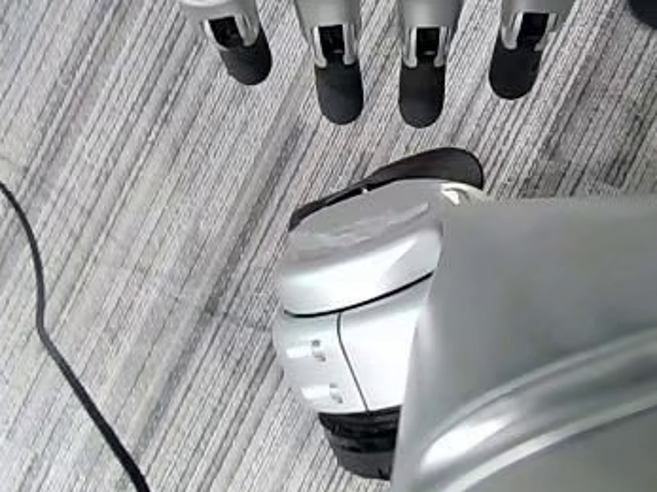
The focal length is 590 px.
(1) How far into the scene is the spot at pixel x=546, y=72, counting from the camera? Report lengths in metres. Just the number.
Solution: 0.498
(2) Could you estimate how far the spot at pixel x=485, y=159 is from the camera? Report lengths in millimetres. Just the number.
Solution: 511
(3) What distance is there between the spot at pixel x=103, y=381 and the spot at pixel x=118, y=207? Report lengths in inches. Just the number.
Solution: 6.5
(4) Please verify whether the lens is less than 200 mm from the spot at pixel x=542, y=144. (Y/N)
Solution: N
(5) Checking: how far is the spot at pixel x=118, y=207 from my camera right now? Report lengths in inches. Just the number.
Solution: 22.6
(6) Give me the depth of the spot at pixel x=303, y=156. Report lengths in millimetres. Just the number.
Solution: 548
